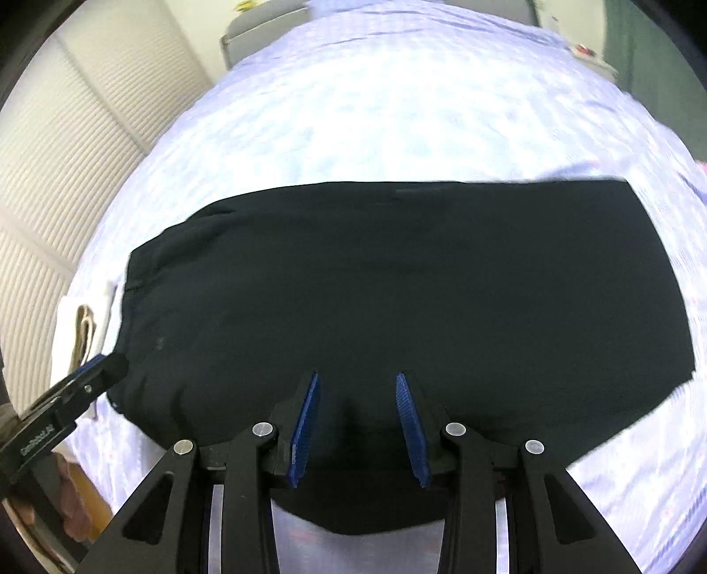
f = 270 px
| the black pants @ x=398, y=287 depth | 19.3 cm |
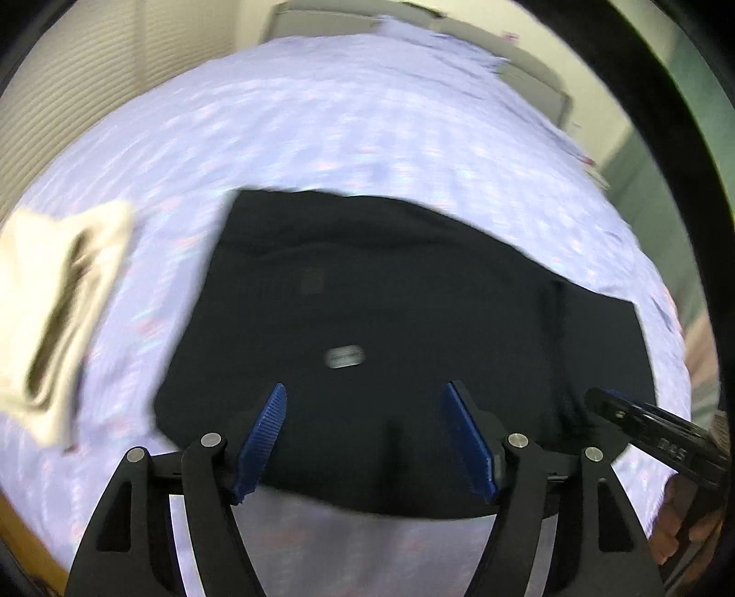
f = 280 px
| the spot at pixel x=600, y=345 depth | 24.4 cm |
